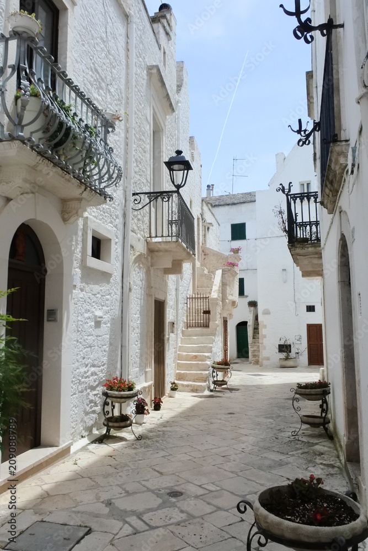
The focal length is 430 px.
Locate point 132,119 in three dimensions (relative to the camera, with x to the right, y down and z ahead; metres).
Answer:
(-0.98, -2.95, 8.20)

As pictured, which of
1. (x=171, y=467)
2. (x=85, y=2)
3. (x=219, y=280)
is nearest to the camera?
(x=171, y=467)

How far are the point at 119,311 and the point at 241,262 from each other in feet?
61.5

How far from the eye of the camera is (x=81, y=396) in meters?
6.00

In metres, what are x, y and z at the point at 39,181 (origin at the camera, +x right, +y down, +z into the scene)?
(-1.56, -1.02, 4.69)

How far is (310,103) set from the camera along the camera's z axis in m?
10.7

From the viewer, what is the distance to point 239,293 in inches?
1009

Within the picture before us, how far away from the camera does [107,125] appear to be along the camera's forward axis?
6055 mm

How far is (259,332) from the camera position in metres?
21.2

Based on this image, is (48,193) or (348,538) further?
(48,193)

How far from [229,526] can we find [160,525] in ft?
1.85

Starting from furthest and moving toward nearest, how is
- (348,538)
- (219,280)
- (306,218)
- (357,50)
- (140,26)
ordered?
(306,218)
(219,280)
(140,26)
(357,50)
(348,538)

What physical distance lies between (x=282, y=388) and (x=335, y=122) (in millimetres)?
9610

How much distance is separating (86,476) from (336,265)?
379 centimetres

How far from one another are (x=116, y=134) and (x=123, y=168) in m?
0.63

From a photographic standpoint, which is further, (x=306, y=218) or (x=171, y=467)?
(x=306, y=218)

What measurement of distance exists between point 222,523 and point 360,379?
5.41 feet

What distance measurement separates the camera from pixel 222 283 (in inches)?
584

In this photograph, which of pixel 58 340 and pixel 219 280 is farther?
pixel 219 280

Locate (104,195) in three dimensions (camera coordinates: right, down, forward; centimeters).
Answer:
(-103, -103, 561)

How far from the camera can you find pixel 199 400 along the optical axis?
1024cm

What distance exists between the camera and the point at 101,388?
666 cm

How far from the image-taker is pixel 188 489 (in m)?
4.34
